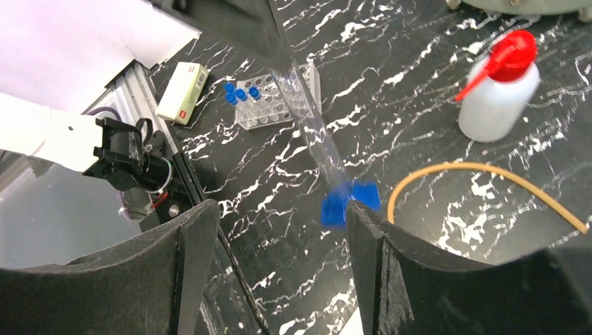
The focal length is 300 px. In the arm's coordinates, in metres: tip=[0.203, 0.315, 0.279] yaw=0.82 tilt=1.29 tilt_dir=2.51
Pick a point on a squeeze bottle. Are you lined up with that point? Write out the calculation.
Squeeze bottle: at (496, 94)
Spot straight below the gripper: (368, 258)
Offset right in the image ≈ 0.151 m
Offset up in the image ≈ 0.131 m
Image right, in the arm's axes = (cos(yaw), sin(yaw)) = (cos(0.82), sin(0.82)) = (0.682, 0.731)
Image up, in the arm's axes = (-sin(yaw), cos(yaw)) = (-0.731, 0.682)
Move = offset right · image right + offset up · image up = 0.151 · (0.682, 0.731) + 0.131 · (-0.731, 0.682) = (0.007, 0.200) m
Target = tip + move = (0.203, 0.315) + (0.007, 0.200) = (0.210, 0.515) m
Distance to move = √(0.007² + 0.200²) = 0.200 m
Lined up (within 0.02 m)? 0.200 ≥ 0.02, so no
